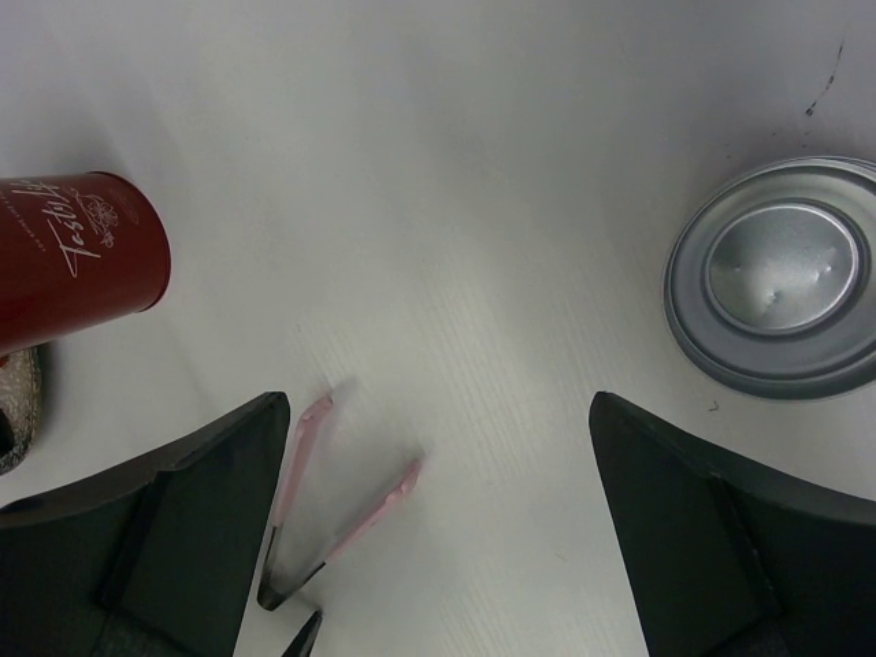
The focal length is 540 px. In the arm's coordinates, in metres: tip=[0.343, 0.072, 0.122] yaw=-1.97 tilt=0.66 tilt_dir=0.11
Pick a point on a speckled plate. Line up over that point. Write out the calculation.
Speckled plate: at (22, 372)
Going straight down, the gripper lands at: (526, 308)
Error right in the image ≈ -0.362 m
Error up in the image ≈ -0.074 m
Image right, in the arm's axes = (cos(yaw), sin(yaw)) = (cos(-1.97), sin(-1.97)) = (-0.389, -0.921)
Image up, in the arm's axes = (-sin(yaw), cos(yaw)) = (0.921, -0.389)
Move = error right × image right + error up × image up = -0.362 × (-0.389, -0.921) + (-0.074) × (0.921, -0.389) = (0.073, 0.362) m
New position = tip + move = (0.343, 0.072) + (0.073, 0.362) = (0.416, 0.434) m
Distance to move = √(0.073² + 0.362²) = 0.369 m
Lined up before moving (within 0.02 m)? 0.369 ≥ 0.02, so no
